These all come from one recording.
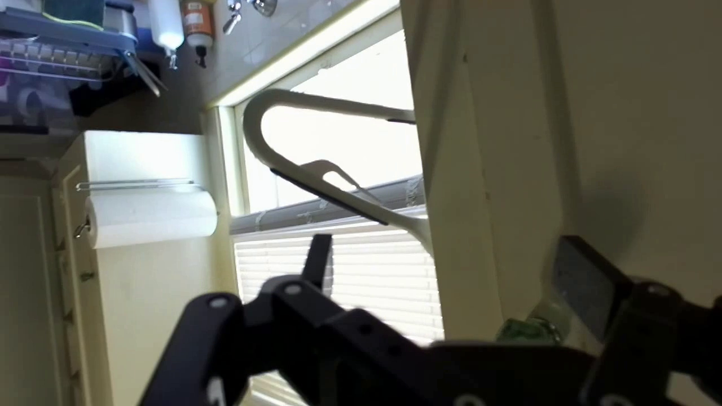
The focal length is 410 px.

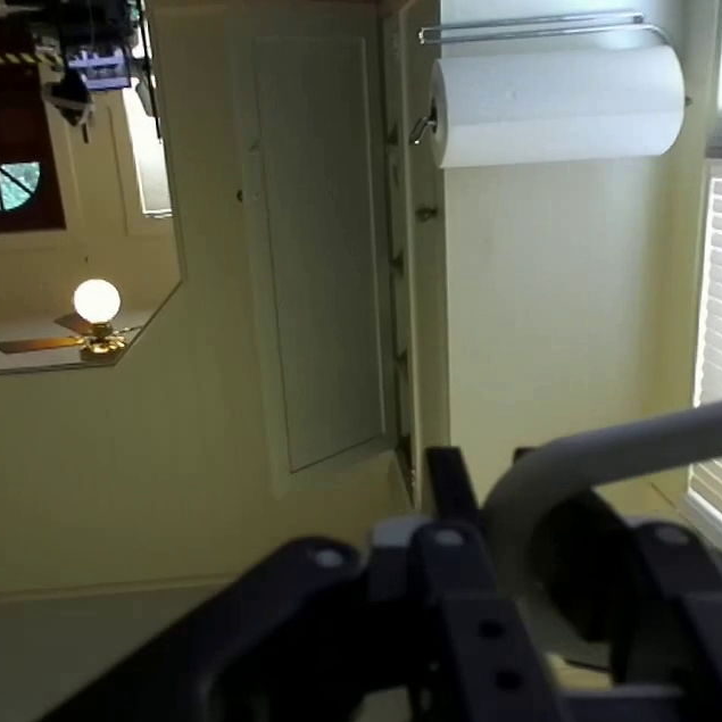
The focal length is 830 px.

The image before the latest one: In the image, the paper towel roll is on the left.
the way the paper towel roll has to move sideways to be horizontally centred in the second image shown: left.
